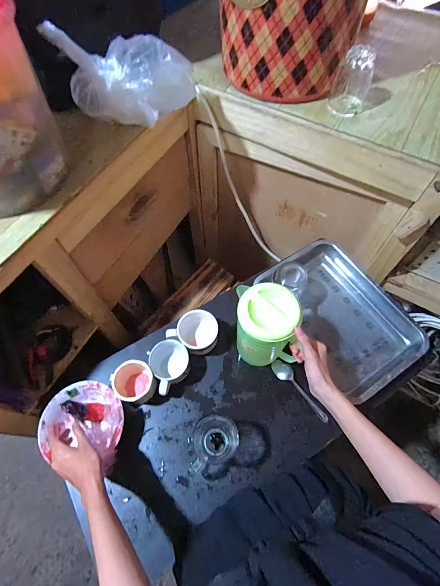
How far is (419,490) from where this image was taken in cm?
39.6

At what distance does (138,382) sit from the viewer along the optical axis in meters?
0.663

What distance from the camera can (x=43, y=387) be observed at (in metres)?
0.694

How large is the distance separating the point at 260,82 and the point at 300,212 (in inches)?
13.17

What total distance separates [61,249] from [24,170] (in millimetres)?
143

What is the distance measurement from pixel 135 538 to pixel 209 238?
0.837 meters

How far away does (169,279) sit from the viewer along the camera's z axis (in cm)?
107.0

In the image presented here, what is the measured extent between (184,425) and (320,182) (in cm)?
62.3

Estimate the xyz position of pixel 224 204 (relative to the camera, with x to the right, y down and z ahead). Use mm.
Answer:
(15, -270, 962)

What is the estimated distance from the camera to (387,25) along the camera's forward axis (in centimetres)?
79.1

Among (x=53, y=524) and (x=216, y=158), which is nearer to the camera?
(x=216, y=158)

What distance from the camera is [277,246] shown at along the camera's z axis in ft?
3.229

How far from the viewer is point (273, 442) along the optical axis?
630 mm

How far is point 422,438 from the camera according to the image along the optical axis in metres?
1.357

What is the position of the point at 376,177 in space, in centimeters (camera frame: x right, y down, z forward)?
(31.7, -23.4, 63.8)

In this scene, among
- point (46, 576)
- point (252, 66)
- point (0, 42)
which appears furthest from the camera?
point (46, 576)

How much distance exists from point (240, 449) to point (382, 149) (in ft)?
2.096

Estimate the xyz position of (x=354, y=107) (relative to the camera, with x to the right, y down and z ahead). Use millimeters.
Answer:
(278, -384, 649)

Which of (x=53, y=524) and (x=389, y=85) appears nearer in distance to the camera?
(x=389, y=85)

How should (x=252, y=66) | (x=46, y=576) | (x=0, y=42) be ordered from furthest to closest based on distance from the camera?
1. (x=46, y=576)
2. (x=252, y=66)
3. (x=0, y=42)

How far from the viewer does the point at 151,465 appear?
607 mm

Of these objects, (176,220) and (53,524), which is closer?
(176,220)

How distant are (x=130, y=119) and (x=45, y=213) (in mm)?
226
